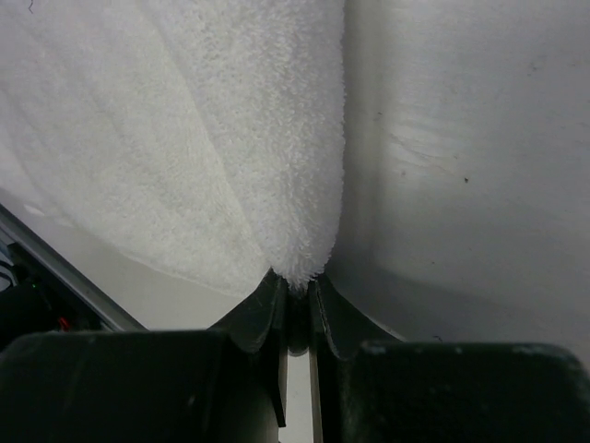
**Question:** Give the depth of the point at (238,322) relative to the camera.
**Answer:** 8.4 cm

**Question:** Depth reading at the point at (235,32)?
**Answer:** 12.3 cm

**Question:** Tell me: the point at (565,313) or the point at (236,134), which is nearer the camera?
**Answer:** The point at (565,313)

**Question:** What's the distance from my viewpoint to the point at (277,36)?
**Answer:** 11.6 cm

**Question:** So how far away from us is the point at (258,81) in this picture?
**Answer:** 12.5 cm

